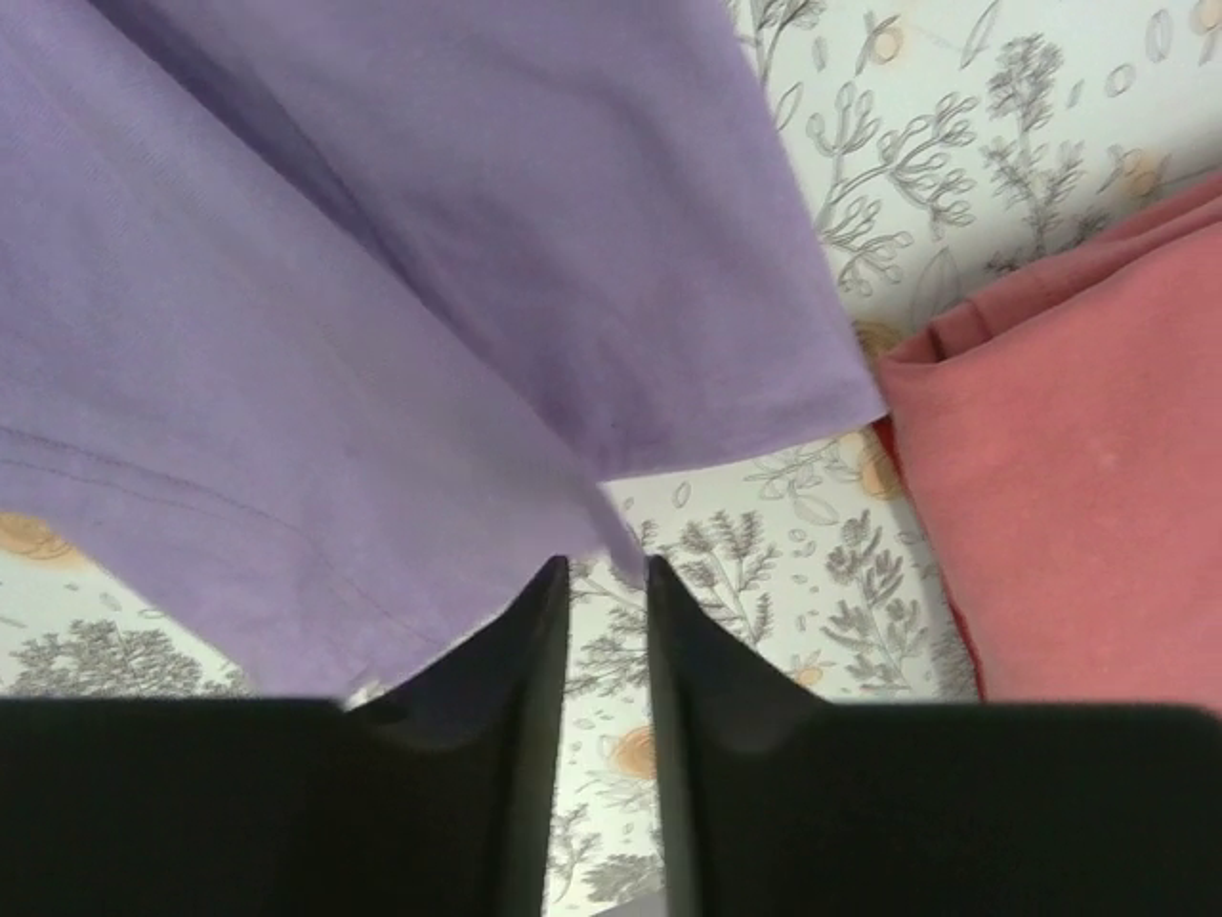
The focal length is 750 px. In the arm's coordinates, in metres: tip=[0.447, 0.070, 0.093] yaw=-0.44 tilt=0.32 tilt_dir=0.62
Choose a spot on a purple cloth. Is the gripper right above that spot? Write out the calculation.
Purple cloth: at (371, 276)
Spot straight below the gripper: (567, 400)
Error right in the picture ≈ -0.046 m
Error up in the picture ≈ 0.038 m
Picture right, in the arm's axes = (cos(yaw), sin(yaw)) = (cos(-0.44), sin(-0.44)) = (0.905, -0.426)
Picture up, in the arm's axes = (-sin(yaw), cos(yaw)) = (0.426, 0.905)
Move = error right · picture right + error up · picture up = -0.046 · (0.905, -0.426) + 0.038 · (0.426, 0.905) = (-0.025, 0.054) m
New position = tip + move = (0.447, 0.070) + (-0.025, 0.054) = (0.422, 0.124) m
Length of the move = √((-0.025)² + 0.054²) = 0.060 m
Lined up (within 0.02 m)? 0.060 ≥ 0.02, so no
